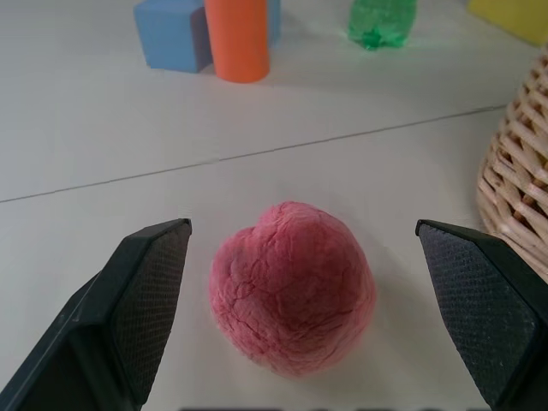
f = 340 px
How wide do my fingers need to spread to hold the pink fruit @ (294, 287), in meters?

Somewhere near 0.058 meters.

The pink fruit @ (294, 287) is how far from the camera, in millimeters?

109 millimeters.

